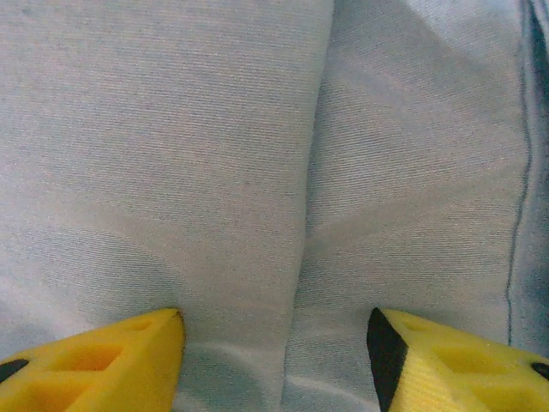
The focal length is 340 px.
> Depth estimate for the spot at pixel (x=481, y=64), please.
7.3 centimeters
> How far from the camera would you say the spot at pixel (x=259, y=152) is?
7.6 centimeters
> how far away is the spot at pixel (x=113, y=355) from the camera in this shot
7.2 centimeters
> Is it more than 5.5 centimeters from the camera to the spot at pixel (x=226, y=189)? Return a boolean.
true
